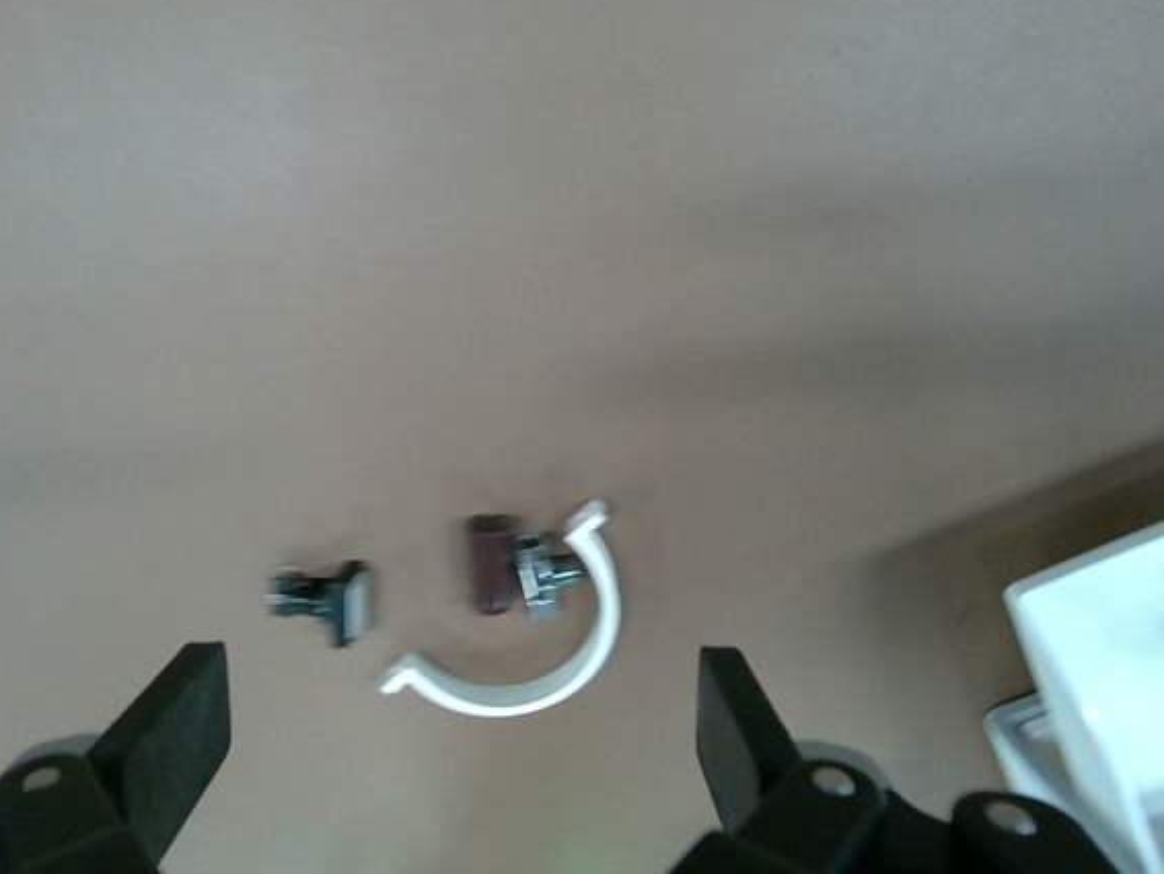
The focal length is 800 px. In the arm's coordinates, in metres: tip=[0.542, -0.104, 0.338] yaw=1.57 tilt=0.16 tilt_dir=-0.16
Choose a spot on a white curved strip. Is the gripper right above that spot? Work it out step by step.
White curved strip: pixel (467, 698)
Going straight down, the gripper lands at: (509, 352)
Gap right in the image: about -0.034 m
Gap up in the image: about -0.247 m
Image right, in the arm's axes = (cos(yaw), sin(yaw)) = (cos(1.57), sin(1.57)) = (0.001, 1.000)
Image up, in the arm's axes = (-sin(yaw), cos(yaw)) = (-1.000, 0.001)
Move = gap right * image right + gap up * image up = -0.034 * (0.001, 1.000) + (-0.247) * (-1.000, 0.001) = (0.247, -0.034) m
New position = tip + move = (0.542, -0.104) + (0.247, -0.034) = (0.789, -0.138) m
Length of the move = sqrt(0.247^2 + (-0.034)^2) = 0.249 m
Lined up (within 0.02 m)? 0.249 >= 0.02, so no
